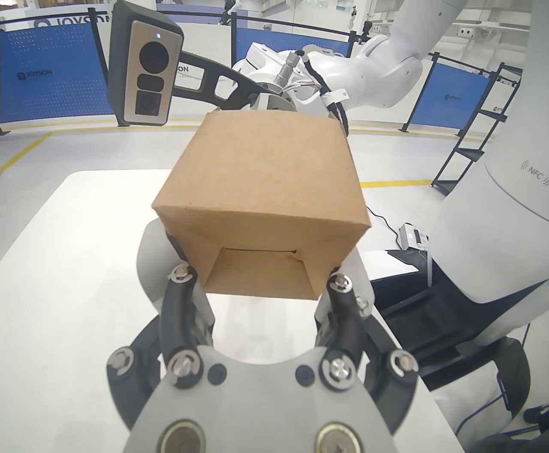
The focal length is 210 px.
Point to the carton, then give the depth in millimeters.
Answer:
(261,180), 84 millimeters

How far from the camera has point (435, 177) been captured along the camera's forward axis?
217.5cm

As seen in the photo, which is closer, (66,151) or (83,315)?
(83,315)

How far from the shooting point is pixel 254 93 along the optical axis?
18.4 centimetres

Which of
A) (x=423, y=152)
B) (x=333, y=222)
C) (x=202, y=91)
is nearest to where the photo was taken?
(x=333, y=222)

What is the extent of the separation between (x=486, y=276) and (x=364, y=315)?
384mm

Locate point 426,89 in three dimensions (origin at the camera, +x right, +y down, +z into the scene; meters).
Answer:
(2.533, -2.161, 2.946)

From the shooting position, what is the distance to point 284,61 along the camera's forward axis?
0.207m

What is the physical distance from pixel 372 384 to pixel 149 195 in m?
0.528

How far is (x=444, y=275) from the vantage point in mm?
546

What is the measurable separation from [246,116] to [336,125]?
0.174ft

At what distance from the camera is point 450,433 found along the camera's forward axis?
200 mm

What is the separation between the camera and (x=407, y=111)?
125.61 inches

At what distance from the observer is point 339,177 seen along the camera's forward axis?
0.291ft

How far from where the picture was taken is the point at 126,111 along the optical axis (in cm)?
13.3

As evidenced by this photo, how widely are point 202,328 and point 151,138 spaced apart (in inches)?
108.52

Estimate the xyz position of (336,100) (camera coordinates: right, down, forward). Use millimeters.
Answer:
(65, -114, 175)

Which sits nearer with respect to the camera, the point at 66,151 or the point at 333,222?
the point at 333,222
